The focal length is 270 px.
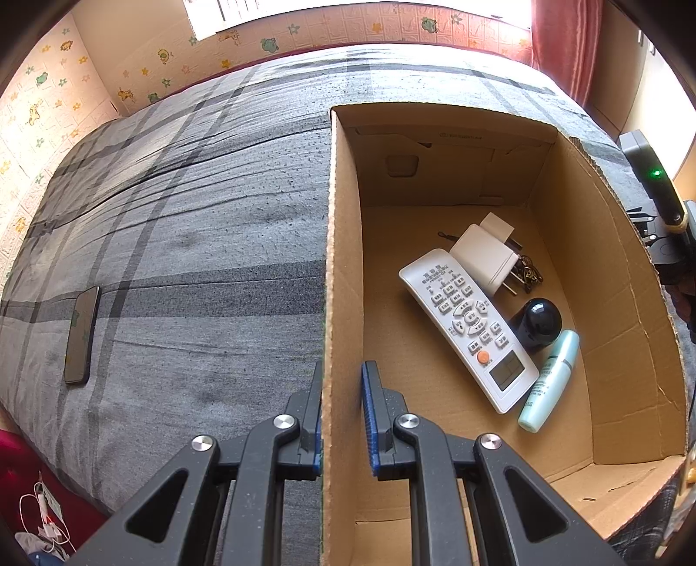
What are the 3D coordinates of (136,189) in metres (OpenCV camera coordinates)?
(-0.406, -0.219, 0.375)

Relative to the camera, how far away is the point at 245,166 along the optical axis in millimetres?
333

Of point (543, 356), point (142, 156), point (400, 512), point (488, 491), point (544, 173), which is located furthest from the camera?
point (142, 156)

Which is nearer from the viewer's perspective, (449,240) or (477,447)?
(477,447)

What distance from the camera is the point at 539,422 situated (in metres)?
0.14

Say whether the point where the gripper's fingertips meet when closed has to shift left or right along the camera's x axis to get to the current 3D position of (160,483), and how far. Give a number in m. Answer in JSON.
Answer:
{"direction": "left", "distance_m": 0.047}

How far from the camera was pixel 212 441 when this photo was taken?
65 millimetres

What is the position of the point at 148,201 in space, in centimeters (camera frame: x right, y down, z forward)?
(-33.0, -16.9, 34.3)

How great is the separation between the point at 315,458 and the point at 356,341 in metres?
0.06

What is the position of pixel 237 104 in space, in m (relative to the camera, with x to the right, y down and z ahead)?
(-0.243, -0.452, 0.457)

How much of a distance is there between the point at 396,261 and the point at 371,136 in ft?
0.37

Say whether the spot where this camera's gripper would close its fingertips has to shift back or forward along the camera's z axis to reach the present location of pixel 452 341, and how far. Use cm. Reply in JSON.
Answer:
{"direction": "forward", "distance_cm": 4.3}

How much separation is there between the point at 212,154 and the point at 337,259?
0.42 metres

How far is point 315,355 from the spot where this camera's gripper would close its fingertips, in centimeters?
7.6

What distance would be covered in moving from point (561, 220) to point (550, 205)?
0.02 m

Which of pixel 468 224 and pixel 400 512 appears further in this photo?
pixel 468 224

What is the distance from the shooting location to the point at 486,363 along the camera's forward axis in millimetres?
165

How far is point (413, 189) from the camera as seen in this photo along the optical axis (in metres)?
0.24

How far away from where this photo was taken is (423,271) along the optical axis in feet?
0.64

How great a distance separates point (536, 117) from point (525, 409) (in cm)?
55.3

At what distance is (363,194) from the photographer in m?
0.25

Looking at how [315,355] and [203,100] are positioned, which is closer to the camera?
[315,355]

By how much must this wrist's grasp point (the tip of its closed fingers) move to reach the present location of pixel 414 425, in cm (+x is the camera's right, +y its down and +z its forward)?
(2.3, 0.5, -5.4)

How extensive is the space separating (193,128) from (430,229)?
22.50 inches

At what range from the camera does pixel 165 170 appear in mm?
381

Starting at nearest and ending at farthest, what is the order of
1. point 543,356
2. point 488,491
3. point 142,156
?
point 488,491, point 543,356, point 142,156

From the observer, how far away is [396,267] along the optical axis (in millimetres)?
227
